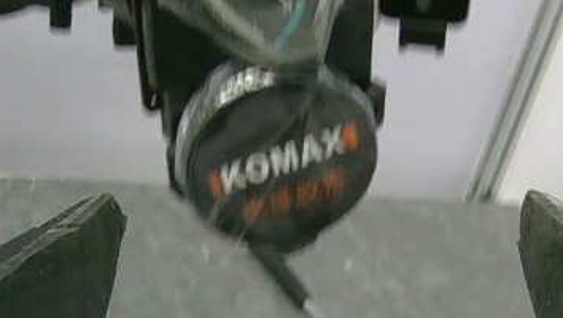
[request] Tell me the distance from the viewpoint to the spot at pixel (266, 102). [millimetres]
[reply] About 174 mm.
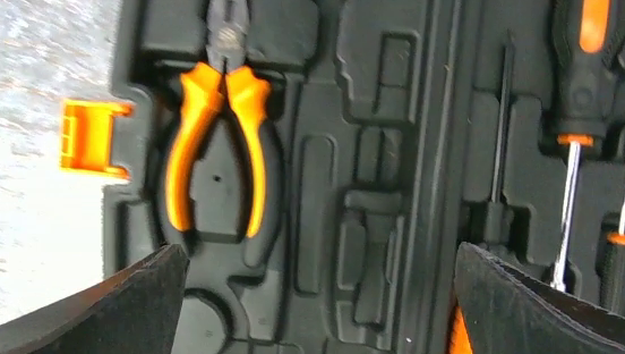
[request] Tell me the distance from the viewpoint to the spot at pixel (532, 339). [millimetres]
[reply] About 92 mm.
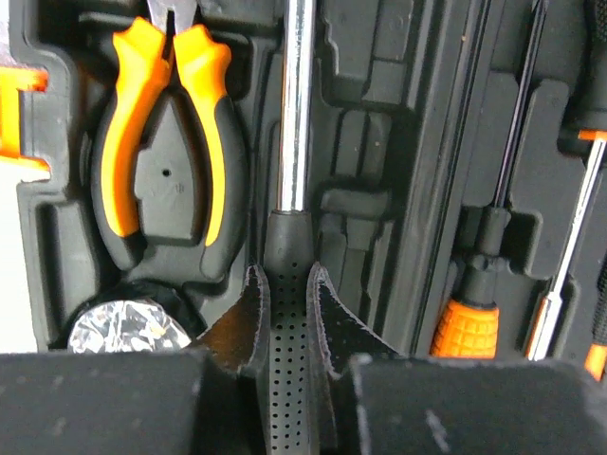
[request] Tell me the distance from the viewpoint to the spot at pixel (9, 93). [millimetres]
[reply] About 159 mm.
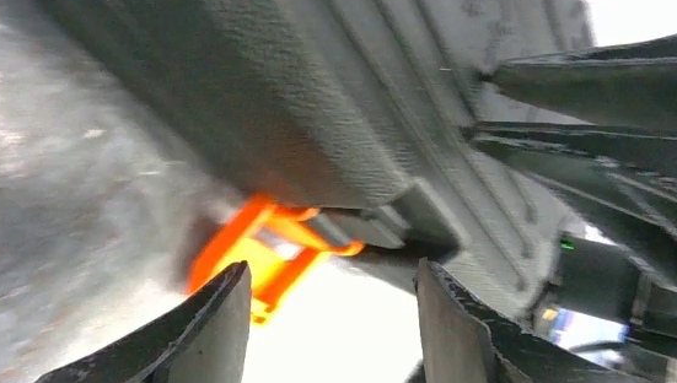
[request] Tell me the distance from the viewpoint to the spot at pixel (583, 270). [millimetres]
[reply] About 418 mm.
